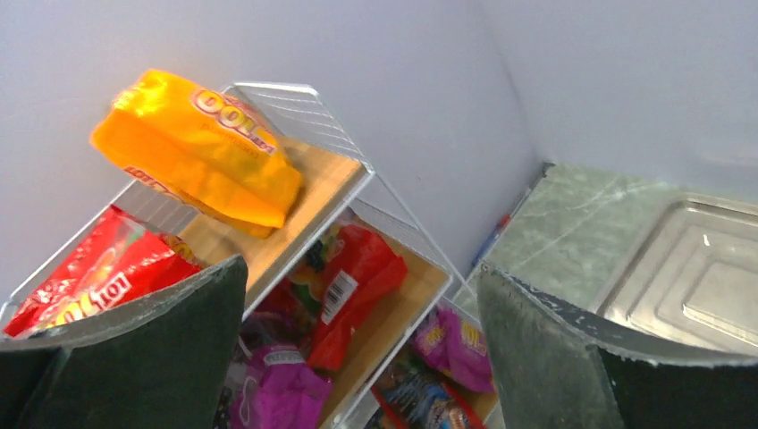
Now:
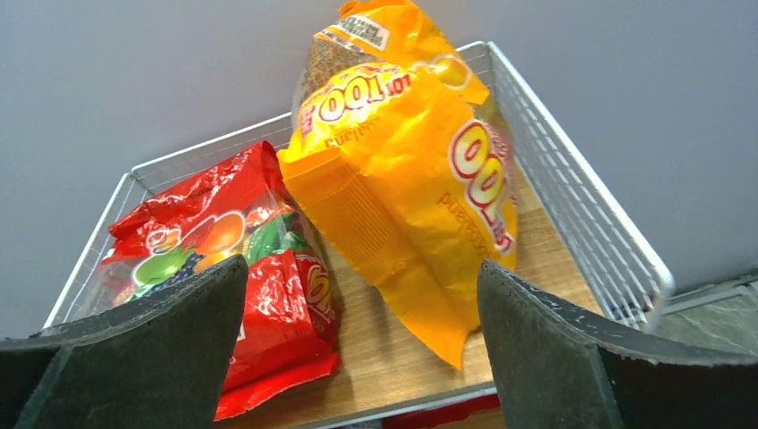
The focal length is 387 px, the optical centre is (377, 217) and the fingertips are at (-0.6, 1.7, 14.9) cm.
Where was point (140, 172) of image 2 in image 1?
[18, 295]
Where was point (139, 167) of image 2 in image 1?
[15, 290]
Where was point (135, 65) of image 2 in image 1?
out of view
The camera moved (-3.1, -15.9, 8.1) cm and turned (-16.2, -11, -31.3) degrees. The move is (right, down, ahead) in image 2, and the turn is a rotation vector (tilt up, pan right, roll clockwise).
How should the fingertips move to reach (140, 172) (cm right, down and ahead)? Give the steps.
In image 1: (18, 295)
Lens distortion: small
With the camera's turn undone = (18, 295) rotated by (16.2, 11, 31.3) degrees = (159, 26)
Parallax in y = 26 − 172 = -146 px
Pixels from centre = 26 − 217 = -191 px
Depth = (focal length × move down − pixels from centre × move ahead) / parallax = (387 × (-15.9) − (-191) × 8.1) / (-146) = (-6153.3 − (-1547.1)) / (-146) = -4606.2 / (-146) = 31.5 cm
Right of the camera ≈ -19.5 cm
Down from the camera ≈ -3.6 cm
From the fingertips = (right, down, depth) − fingertips = (-19.5, -3.6, 31.5) − (-0.6, 1.7, 14.9) = (-18.9, -5.3, 16.6) cm
Would closing now pinch that exact spot? no
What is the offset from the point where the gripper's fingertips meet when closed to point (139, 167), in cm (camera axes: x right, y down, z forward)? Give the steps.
In image 1: (15, 290)
Lens distortion: small
With the camera's turn undone = (15, 290) rotated by (16.2, 11, 31.3) degrees = (158, 20)
Parallax in y = 20 − 167 = -147 px
Pixels from centre = 20 − 217 = -197 px
Depth = (focal length × move down − pixels from centre × move ahead) / parallax = (387 × (-15.9) − (-197) × 8.1) / (-147) = (-6153.3 − (-1595.7)) / (-147) = -4557.6 / (-147) = 31.0 cm
Right of the camera ≈ -19.3 cm
Down from the camera ≈ -4.0 cm
From the fingertips = (right, down, depth) − fingertips = (-19.3, -4.0, 31.0) − (-0.6, 1.7, 14.9) = (-18.7, -5.7, 16.1) cm
Would closing now pinch that exact spot? no
